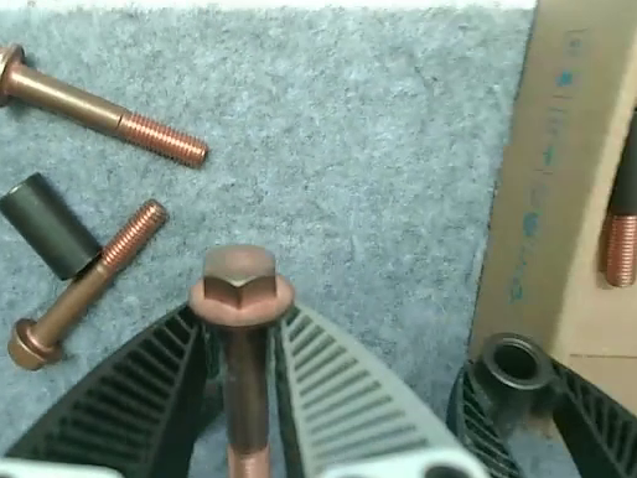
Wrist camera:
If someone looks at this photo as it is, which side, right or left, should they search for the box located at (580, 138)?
Right.
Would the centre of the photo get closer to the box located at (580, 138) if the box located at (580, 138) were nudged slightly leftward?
Yes.
